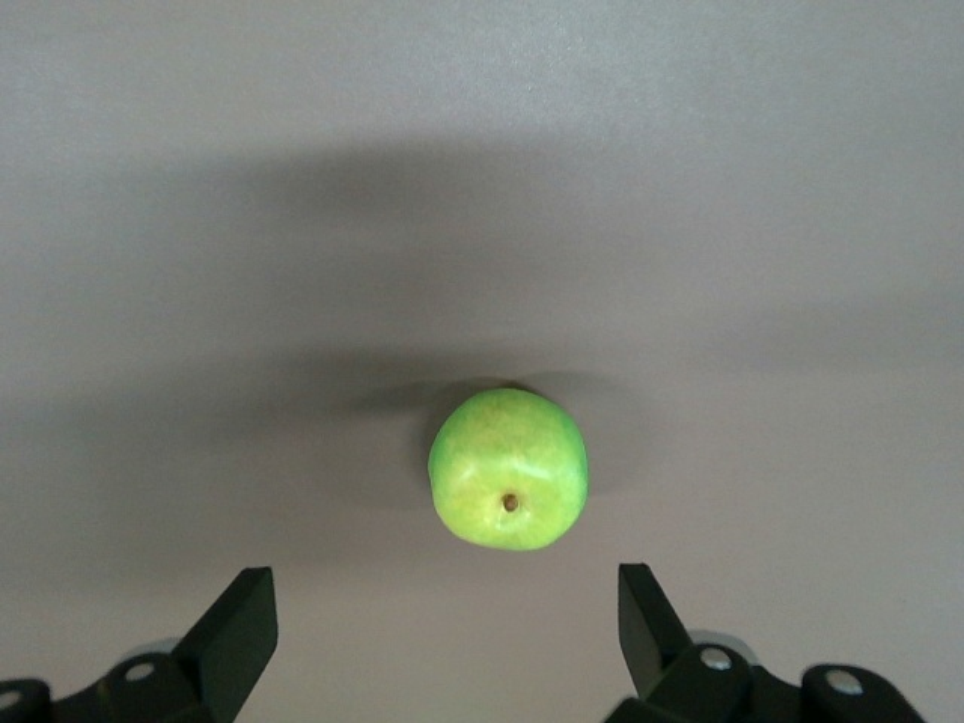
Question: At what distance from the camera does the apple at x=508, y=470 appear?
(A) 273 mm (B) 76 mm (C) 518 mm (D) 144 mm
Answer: A

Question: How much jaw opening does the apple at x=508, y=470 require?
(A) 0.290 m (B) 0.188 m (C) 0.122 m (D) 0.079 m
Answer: D

